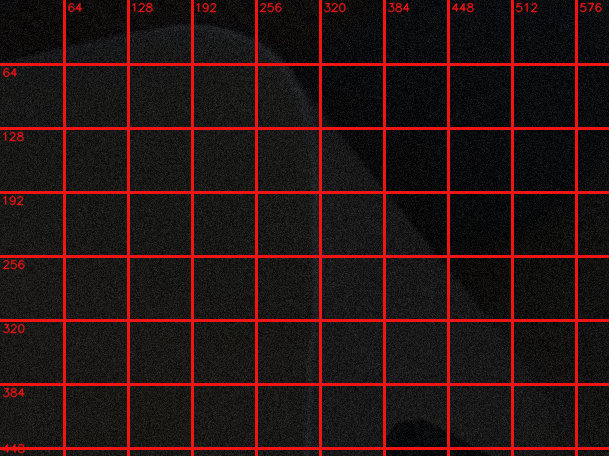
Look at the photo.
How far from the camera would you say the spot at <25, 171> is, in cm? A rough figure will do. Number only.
32
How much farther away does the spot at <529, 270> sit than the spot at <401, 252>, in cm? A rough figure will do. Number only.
21
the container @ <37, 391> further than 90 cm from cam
no
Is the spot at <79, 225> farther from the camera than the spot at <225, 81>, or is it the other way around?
spot at <79, 225>
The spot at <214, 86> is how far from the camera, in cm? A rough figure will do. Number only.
26
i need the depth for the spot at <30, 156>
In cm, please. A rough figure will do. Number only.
31
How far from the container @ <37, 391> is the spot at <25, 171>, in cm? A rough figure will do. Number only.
12
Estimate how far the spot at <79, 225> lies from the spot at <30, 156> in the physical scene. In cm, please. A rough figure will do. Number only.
5
